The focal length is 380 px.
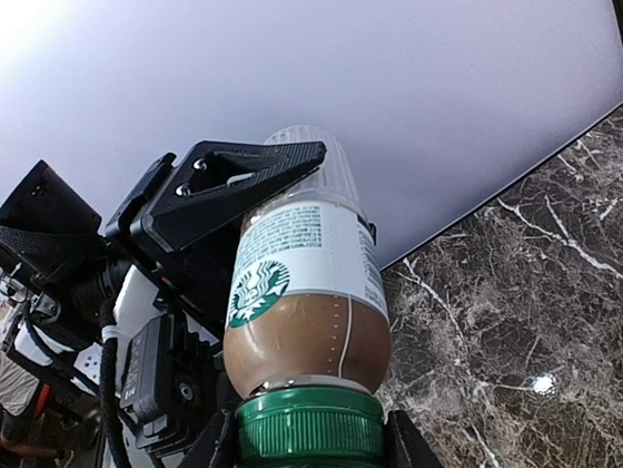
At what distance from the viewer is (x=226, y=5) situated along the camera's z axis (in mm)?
356

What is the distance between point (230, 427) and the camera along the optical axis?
0.279 feet

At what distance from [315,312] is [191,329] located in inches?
4.63

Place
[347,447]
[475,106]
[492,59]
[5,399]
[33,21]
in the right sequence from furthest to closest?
1. [5,399]
2. [475,106]
3. [492,59]
4. [33,21]
5. [347,447]

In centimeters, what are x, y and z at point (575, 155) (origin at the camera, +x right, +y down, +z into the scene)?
(37.7, -11.2, 44.6)

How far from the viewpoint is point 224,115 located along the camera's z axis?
431 millimetres

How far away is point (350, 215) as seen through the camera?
0.441ft

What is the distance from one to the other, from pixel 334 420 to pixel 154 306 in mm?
122

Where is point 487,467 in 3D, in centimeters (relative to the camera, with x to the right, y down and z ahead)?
(16.8, 22.1, 28.9)

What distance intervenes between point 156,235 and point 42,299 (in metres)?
0.17

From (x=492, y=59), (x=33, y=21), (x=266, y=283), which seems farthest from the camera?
(x=492, y=59)

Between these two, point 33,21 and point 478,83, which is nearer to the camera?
point 33,21

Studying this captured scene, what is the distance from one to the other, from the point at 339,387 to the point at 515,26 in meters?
0.52

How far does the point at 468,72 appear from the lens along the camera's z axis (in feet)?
1.44

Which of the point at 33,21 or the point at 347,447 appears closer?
the point at 347,447

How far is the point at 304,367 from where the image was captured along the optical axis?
94 mm

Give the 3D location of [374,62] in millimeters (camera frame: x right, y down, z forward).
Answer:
(75, -203, 419)

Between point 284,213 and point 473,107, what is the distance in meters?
0.44

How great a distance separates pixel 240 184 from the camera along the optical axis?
0.491 feet

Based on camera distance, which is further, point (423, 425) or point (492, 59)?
point (492, 59)

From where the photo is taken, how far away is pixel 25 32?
31.6 cm

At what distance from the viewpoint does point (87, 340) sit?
0.790ft

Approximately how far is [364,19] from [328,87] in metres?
0.09
